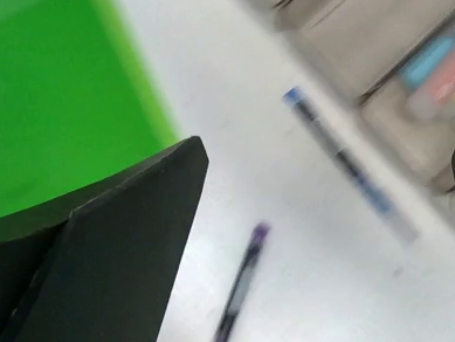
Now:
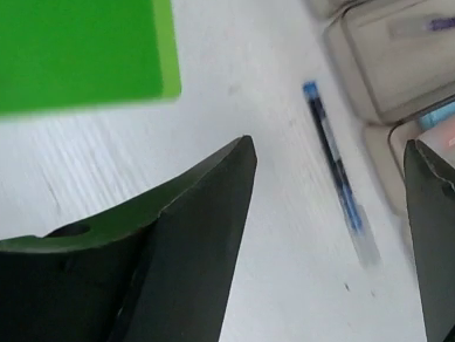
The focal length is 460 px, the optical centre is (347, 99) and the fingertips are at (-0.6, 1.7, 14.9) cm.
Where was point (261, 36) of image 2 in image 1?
[234, 66]
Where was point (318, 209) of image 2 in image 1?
[338, 203]
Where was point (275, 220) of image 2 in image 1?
[294, 224]
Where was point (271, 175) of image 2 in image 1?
[282, 186]
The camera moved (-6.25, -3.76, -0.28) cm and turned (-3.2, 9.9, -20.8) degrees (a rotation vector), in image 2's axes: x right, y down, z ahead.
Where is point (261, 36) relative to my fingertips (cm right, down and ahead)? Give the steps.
Match in image 1: (234, 66)
Lens distortion: small
With the camera's turn undone = (234, 66) rotated by (3.2, -9.9, 20.8) degrees = (171, -18)
Shift in x = 171 − 261 = -90 px
Pixels from centre = 171 − 347 = -176 px
Depth = (focal length × move right − pixels from centre × move ahead) ÷ shift = (460 × (-6.25) − (-176) × (-0.28)) ÷ (-90) = (-2875 − 49.28) ÷ (-90) = -2924.28 ÷ (-90) = 32.5 cm
Right of the camera = (x − centre x) × depth ÷ focal length = (261 − 347) × 32.5 ÷ 460 = -6.1 cm
Down from the camera = (y − centre y) × depth ÷ focal length = (36 − 99) × 32.5 ÷ 460 = -4.5 cm
From the fingertips = (right, down, depth) − fingertips = (-6.1, -4.5, 32.5) − (-0.6, 1.7, 14.9) = (-5.5, -6.2, 17.6) cm
If I closed now, would that point be between the fingertips? no
